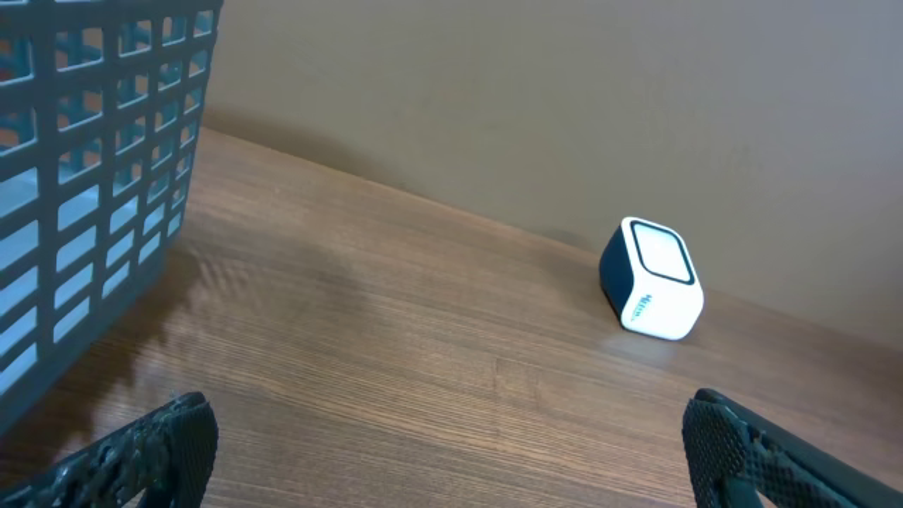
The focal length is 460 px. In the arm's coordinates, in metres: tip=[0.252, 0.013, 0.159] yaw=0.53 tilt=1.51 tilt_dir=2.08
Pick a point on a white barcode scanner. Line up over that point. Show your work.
White barcode scanner: at (646, 274)
Where the gripper would land: below the picture
Offset right in the picture ≈ 0.252 m
Offset up in the picture ≈ 0.346 m
Picture right, in the arm's axes = (cos(yaw), sin(yaw)) = (cos(0.53), sin(0.53)) = (0.863, 0.506)
Picture up, in the arm's axes = (-sin(yaw), cos(yaw)) = (-0.506, 0.863)
Move = offset right × picture right + offset up × picture up = 0.252 × (0.863, 0.506) + 0.346 × (-0.506, 0.863) = (0.042, 0.426) m
Goal = tip + move = (0.252, 0.013) + (0.042, 0.426) = (0.294, 0.439) m
Length of the move = √(0.042² + 0.426²) = 0.428 m
Already lined up (within 0.02 m)? 0.428 ≥ 0.02, so no
